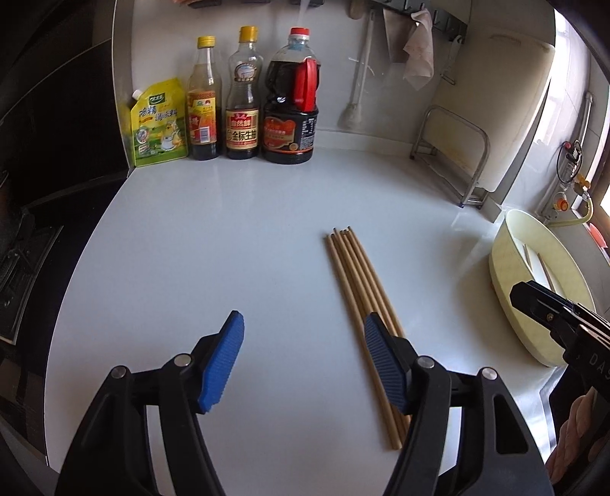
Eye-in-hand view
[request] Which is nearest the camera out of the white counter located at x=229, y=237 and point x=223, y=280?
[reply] point x=223, y=280
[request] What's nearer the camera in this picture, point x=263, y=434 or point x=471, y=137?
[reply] point x=263, y=434
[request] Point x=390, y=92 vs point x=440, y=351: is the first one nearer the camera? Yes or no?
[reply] no
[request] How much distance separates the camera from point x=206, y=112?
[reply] approx. 32.9 cm
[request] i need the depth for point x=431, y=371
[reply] approx. 6.7 cm
